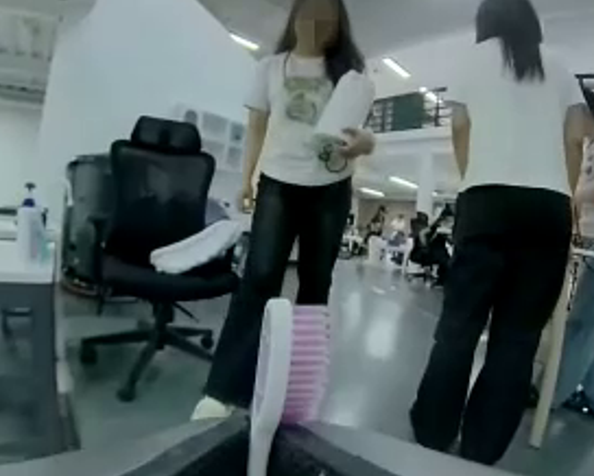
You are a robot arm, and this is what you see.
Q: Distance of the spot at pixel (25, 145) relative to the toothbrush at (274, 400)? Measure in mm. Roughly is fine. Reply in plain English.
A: About 5947 mm, straight-line.
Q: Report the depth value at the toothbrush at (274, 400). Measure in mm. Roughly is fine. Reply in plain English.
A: Close to 93 mm.
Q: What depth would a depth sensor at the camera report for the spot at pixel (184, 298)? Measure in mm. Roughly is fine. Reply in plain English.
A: Roughly 1086 mm.
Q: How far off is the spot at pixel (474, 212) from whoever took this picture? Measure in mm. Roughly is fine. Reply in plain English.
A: That's 923 mm.
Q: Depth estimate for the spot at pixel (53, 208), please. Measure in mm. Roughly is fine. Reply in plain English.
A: 2228 mm or so.
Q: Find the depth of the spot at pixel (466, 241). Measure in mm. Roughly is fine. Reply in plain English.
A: 949 mm or so.
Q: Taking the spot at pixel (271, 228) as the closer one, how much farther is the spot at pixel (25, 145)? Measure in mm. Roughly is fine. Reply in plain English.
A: It's 2916 mm deeper.
